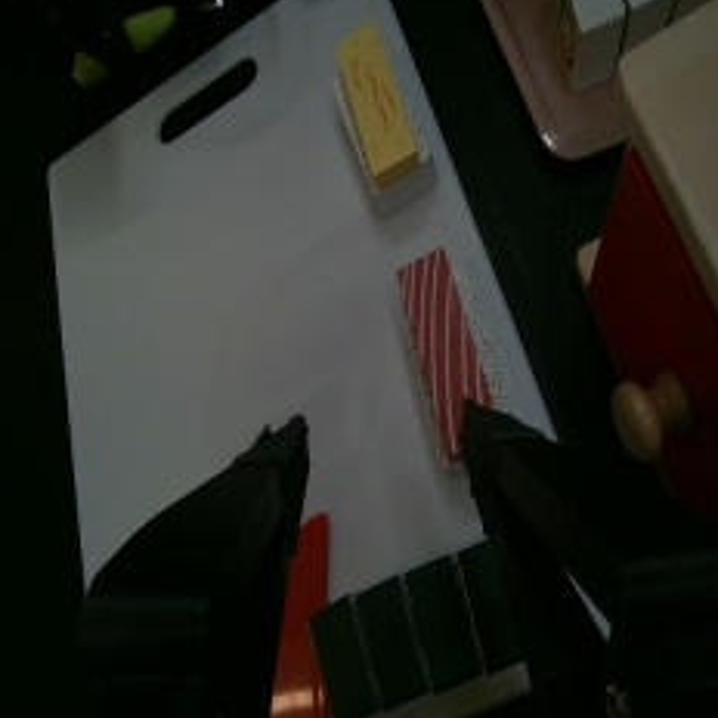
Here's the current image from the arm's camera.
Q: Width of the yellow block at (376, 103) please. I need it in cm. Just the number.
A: 2.4
